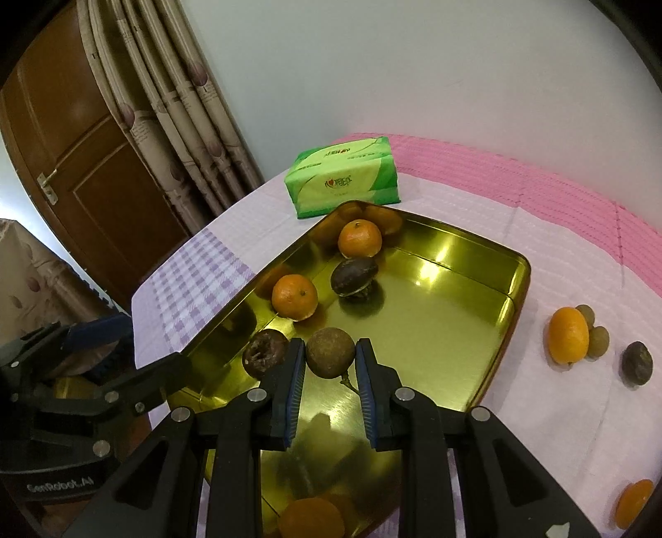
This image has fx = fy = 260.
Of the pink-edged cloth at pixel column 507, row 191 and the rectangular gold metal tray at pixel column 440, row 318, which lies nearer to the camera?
Pretty sure it's the rectangular gold metal tray.

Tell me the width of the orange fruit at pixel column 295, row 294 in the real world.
About 3.7 cm.

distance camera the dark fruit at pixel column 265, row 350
18.0 cm.

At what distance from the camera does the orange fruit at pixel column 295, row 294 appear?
Close to 19.7 cm.

